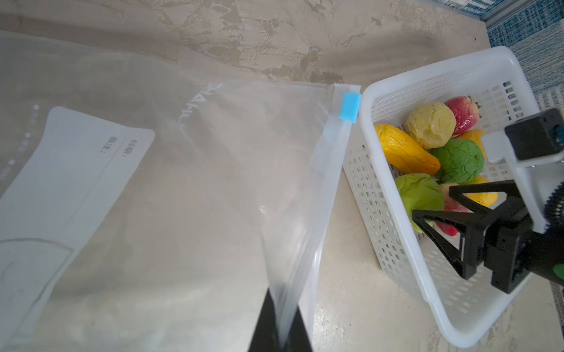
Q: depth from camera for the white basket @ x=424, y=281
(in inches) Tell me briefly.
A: The camera is separated from the white basket @ x=424, y=281 by 8.4 inches.
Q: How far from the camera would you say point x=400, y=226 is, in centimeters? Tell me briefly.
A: Point x=400, y=226 is at a depth of 21.6 centimeters.
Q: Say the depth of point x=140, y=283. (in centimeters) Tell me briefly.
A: The camera sees point x=140, y=283 at a depth of 22.1 centimeters.
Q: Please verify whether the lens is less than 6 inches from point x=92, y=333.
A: nope
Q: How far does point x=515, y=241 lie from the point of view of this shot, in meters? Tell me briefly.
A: Measured from the camera, point x=515, y=241 is 0.193 meters away.
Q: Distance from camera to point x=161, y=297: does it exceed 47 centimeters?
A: nope
